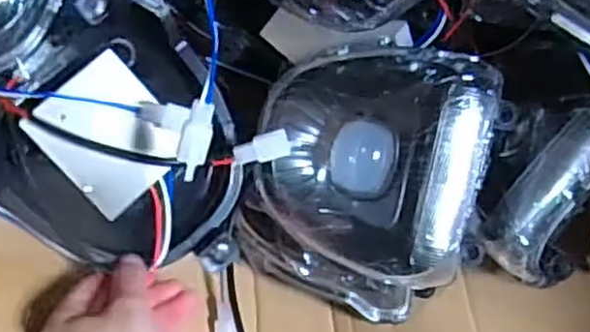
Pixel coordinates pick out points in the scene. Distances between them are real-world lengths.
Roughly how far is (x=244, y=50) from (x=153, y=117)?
0.08 meters

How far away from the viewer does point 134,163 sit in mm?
402

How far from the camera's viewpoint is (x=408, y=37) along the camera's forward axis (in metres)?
0.42

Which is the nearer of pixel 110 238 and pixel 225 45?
pixel 110 238

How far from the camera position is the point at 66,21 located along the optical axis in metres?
0.42

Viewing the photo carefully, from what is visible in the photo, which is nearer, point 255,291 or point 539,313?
point 539,313

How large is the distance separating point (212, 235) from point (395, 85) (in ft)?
0.44

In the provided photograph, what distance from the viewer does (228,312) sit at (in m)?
0.45

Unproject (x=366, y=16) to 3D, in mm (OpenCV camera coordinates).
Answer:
(38, -78, 385)

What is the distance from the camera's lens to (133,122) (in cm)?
40.1

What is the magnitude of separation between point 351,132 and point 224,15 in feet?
0.35

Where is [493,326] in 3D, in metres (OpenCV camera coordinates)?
(0.120, 0.097, 0.438)

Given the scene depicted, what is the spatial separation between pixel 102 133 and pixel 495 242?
0.23 meters

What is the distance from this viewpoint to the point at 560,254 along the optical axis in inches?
16.09

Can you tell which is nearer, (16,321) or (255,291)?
(16,321)

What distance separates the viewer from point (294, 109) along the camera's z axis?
42.1 centimetres

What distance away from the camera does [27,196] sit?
406 mm

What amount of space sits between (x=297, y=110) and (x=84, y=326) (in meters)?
0.16

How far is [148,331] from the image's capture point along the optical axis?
1.158 ft

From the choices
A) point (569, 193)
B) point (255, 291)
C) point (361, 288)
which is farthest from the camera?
point (255, 291)

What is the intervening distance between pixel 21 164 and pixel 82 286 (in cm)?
7.6

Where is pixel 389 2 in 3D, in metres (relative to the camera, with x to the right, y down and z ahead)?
(0.048, -0.082, 0.367)

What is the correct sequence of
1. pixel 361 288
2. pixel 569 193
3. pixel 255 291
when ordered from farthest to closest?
pixel 255 291, pixel 361 288, pixel 569 193
